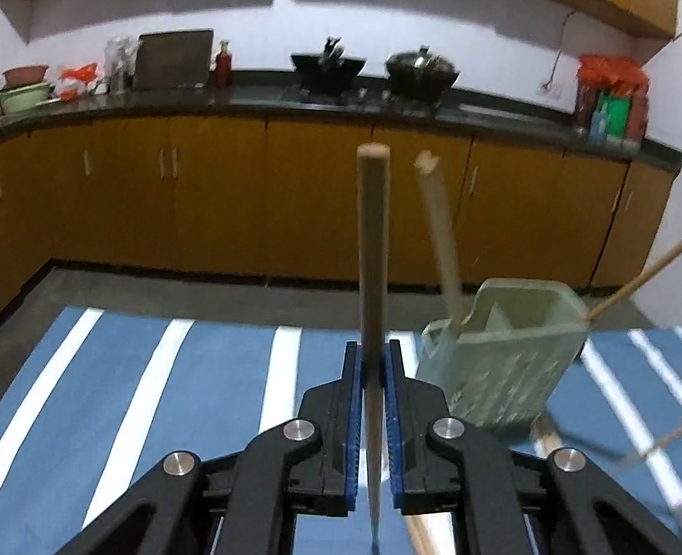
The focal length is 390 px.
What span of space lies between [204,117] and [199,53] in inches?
24.89

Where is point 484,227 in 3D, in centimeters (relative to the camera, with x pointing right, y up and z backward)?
(59.4, 20.4, -154.0)

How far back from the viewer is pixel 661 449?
300 millimetres

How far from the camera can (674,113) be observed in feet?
4.359

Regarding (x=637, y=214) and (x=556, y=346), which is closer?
(x=556, y=346)

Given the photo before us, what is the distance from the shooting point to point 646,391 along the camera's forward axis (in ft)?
1.261

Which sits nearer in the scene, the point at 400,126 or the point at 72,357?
the point at 72,357

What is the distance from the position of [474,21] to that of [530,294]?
1868 mm

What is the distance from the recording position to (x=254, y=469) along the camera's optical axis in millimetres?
67

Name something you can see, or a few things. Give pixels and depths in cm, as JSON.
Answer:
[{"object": "tablecloth", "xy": [223, 413], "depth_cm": 34.8}, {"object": "green holder", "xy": [500, 362], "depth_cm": 27.2}, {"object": "chopstick", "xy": [374, 236], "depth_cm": 8.9}]

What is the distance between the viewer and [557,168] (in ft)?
4.582

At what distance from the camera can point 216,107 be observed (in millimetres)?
1269

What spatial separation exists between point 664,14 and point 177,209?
2.573 m

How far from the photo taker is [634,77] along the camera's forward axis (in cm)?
145.3

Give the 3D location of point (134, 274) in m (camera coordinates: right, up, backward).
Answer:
(-0.989, 0.001, -1.676)

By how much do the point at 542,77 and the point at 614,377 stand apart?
1.907m

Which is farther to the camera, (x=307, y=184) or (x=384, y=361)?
(x=307, y=184)

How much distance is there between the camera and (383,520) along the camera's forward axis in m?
0.268
